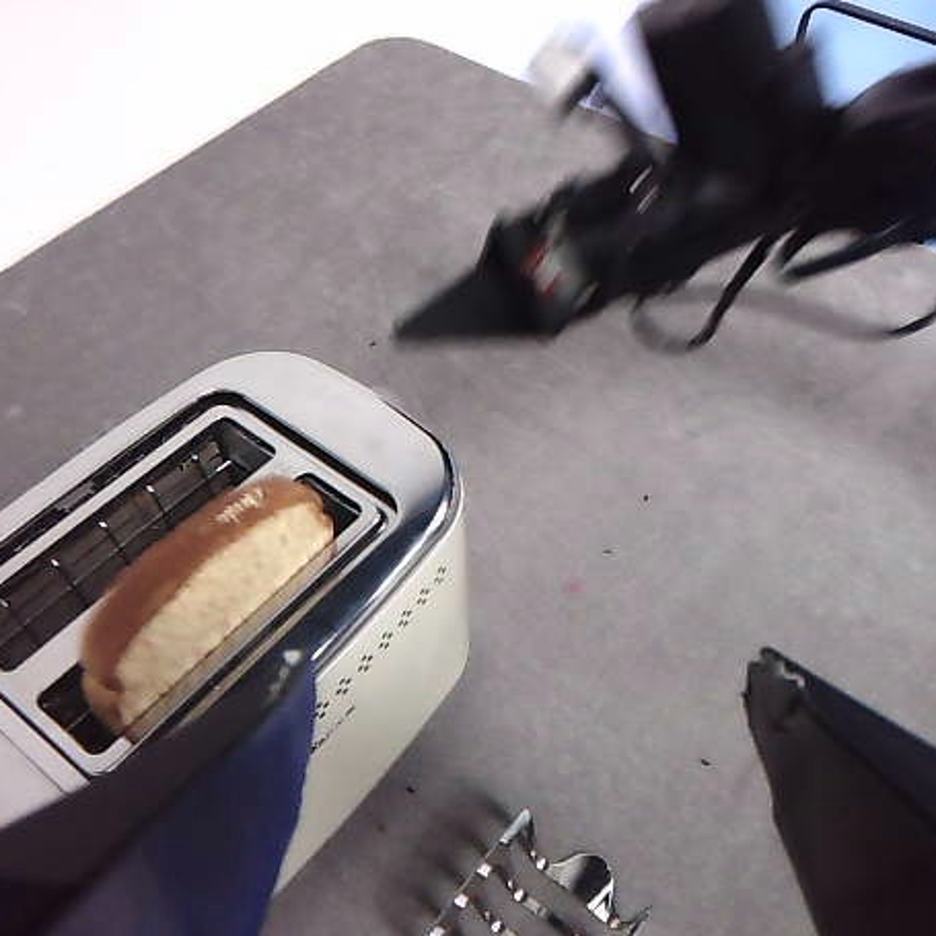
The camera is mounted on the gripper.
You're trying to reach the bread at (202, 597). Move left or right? Left.
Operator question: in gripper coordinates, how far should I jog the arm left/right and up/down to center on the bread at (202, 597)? Left: 4.9 in, then down: 3.4 in.
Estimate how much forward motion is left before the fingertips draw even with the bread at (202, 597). 7.7 in.
